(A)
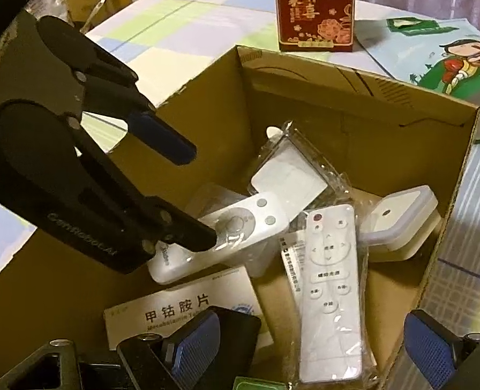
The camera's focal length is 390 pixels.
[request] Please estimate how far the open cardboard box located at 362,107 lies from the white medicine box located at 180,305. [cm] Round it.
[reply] 21
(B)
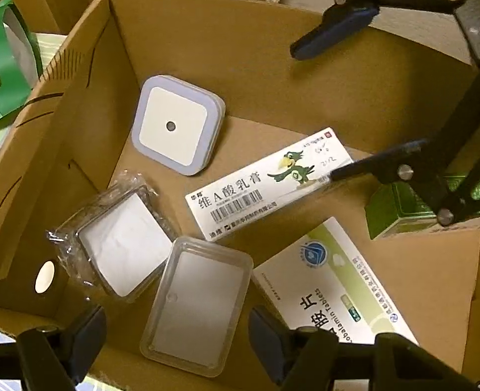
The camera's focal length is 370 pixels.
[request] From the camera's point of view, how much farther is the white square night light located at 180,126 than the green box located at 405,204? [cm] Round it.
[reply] 4
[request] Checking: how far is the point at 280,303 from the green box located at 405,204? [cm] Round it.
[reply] 10
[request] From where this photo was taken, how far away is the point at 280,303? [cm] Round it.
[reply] 23
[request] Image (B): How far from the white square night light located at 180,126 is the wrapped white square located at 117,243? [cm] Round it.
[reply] 10
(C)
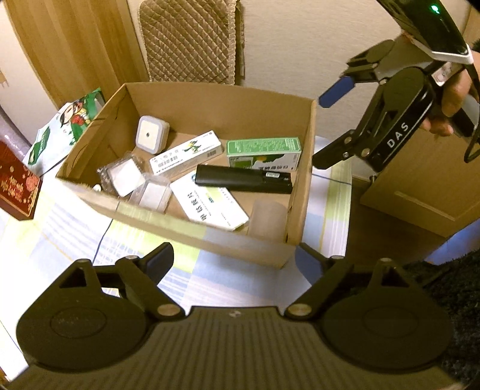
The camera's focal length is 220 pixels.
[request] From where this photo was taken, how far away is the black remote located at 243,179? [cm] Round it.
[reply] 34
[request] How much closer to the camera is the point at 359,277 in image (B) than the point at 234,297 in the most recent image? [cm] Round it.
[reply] 5
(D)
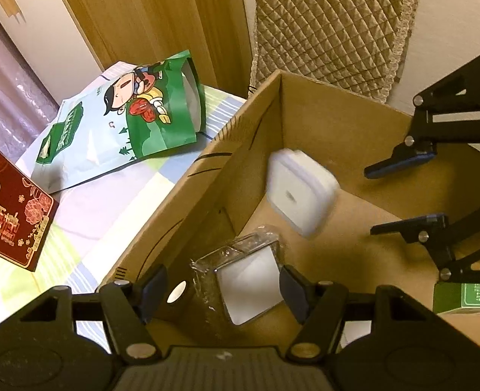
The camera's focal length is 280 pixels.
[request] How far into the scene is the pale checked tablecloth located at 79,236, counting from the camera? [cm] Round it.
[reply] 30
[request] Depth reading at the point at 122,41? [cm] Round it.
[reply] 49
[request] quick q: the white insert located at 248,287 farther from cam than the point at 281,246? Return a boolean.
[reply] false
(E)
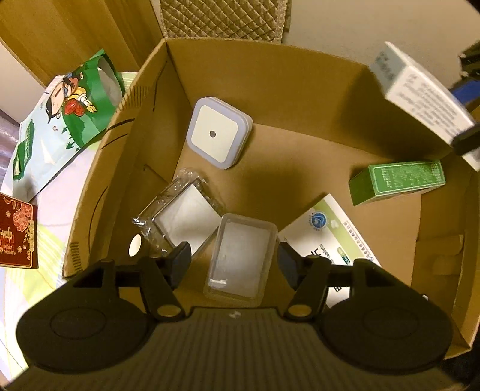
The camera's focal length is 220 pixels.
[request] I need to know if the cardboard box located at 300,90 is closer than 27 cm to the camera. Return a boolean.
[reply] true
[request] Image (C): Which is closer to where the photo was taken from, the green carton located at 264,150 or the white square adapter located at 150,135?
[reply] green carton
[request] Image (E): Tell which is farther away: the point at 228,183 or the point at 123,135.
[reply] point at 228,183
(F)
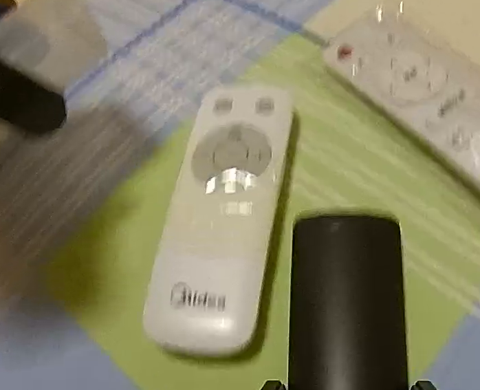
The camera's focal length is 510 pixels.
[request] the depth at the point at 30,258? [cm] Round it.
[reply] 21
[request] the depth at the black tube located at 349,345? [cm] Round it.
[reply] 13
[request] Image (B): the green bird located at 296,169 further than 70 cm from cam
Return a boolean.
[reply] false
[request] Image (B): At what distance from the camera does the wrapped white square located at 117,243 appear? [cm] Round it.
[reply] 23
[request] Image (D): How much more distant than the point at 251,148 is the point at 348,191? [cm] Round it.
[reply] 6
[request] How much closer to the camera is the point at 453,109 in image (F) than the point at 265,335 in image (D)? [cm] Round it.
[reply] 4
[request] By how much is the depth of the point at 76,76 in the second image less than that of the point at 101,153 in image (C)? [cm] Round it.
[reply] 13
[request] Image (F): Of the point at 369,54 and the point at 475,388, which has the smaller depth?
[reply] point at 475,388
